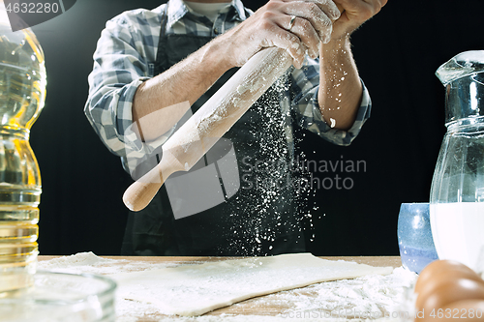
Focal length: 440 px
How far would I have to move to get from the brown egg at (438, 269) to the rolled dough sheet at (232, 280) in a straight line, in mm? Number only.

316

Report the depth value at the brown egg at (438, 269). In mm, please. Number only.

406

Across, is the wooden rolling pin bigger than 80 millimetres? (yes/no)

no

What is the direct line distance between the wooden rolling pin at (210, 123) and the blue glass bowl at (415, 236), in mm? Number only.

337

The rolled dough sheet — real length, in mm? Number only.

395

